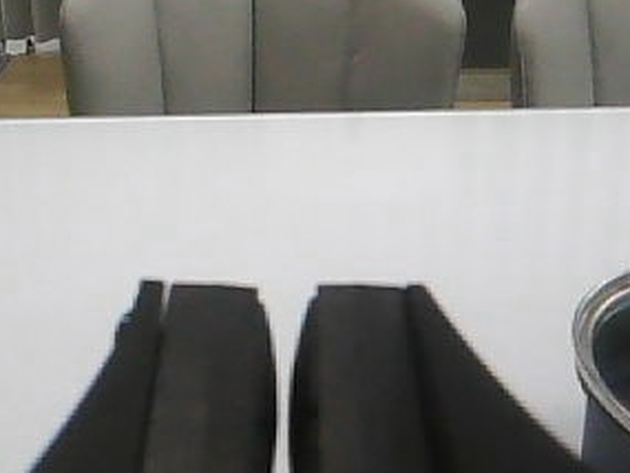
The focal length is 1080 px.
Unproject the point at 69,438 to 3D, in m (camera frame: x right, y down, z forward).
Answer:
(-0.019, 0.016, 0.088)

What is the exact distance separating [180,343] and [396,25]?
118.7 centimetres

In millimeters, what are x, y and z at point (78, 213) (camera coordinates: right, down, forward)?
(-153, -15, 699)

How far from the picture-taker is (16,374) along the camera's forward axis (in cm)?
52.2

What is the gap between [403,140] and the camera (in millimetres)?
837

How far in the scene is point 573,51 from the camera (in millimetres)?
1269

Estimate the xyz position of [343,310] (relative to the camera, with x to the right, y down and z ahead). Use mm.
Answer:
(3, 7, 111)

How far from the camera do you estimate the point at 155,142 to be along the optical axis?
82.4 cm

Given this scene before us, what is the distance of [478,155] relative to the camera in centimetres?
80.3

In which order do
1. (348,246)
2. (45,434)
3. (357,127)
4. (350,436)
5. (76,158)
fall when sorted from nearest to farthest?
(350,436) → (45,434) → (348,246) → (76,158) → (357,127)

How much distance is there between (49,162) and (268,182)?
163mm

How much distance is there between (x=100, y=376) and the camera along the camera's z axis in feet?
0.325

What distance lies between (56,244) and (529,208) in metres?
0.302

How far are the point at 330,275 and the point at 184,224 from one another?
0.113 m

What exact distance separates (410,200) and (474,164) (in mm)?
85

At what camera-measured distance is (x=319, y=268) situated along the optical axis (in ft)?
2.066

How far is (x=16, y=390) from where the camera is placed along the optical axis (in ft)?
1.675

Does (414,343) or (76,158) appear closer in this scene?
(414,343)

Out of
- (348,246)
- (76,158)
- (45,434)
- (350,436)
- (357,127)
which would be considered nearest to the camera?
(350,436)

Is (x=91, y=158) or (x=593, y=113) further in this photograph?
(x=593, y=113)

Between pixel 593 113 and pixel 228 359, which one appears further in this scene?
pixel 593 113

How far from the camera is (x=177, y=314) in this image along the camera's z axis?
107 mm

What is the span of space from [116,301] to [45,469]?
1.680ft
